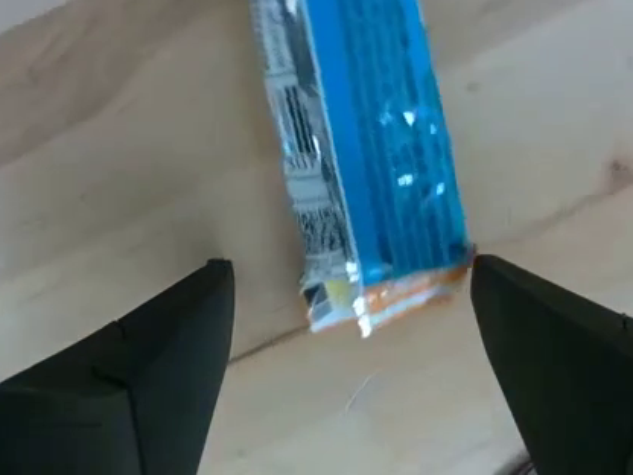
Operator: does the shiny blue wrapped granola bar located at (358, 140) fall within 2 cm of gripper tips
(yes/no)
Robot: no
